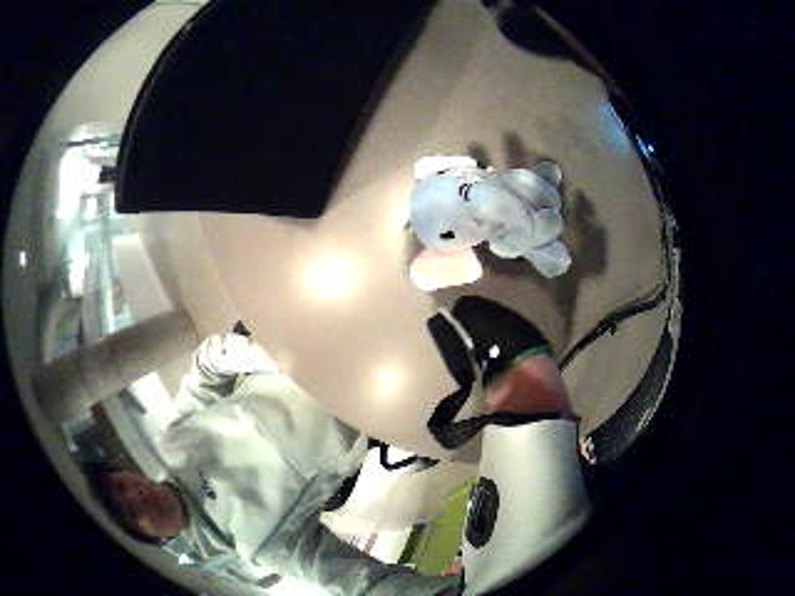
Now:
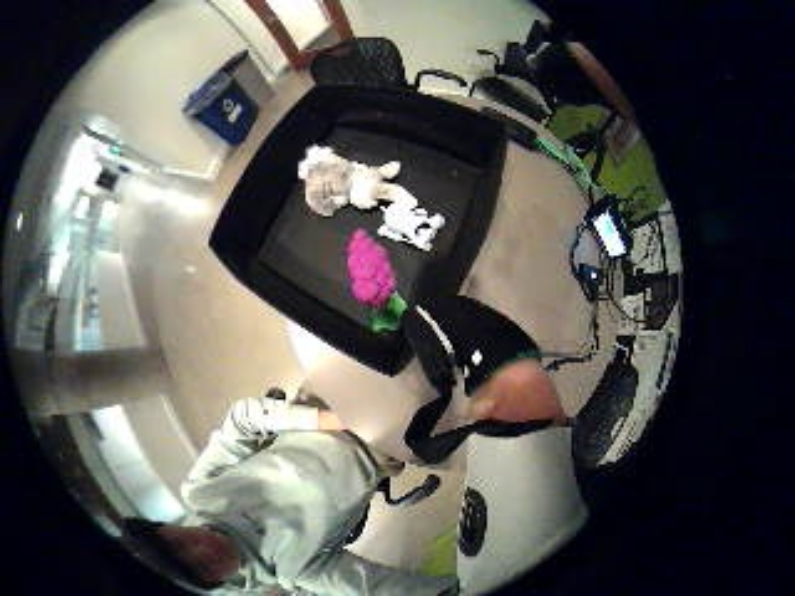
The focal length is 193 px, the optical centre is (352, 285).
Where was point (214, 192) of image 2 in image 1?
hidden
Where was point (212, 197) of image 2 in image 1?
hidden
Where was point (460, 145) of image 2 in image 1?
out of view
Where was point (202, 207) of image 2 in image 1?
hidden
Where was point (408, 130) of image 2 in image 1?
out of view
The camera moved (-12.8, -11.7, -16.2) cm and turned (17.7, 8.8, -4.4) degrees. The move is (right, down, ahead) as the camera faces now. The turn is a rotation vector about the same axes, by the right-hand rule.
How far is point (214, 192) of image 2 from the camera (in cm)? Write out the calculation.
In image 1: hidden, so can't triangulate
Depth ≈ 153.3 cm
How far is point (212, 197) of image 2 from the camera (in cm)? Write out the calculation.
In image 1: hidden, so can't triangulate
Depth ≈ 153.7 cm
